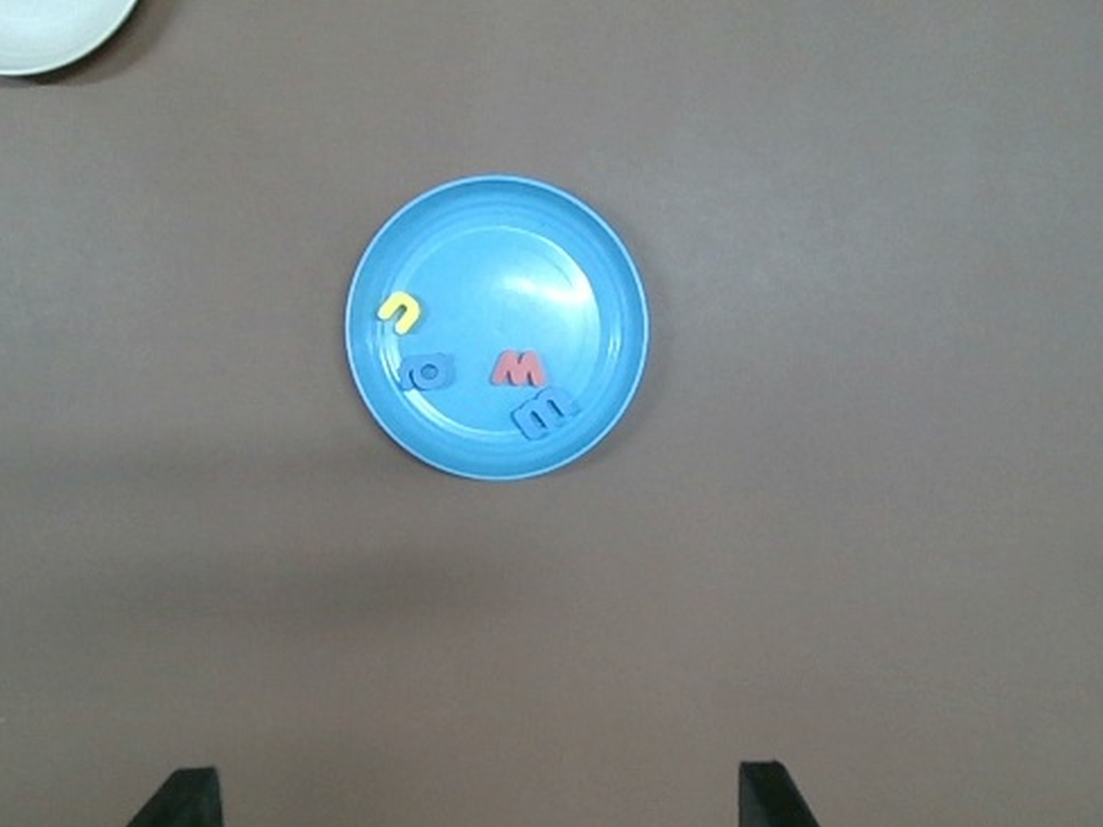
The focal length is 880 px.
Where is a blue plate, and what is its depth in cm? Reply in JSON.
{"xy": [498, 301], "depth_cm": 58.9}
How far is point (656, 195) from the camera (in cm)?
58.3
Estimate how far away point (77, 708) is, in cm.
64.1
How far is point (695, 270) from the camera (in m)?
0.59
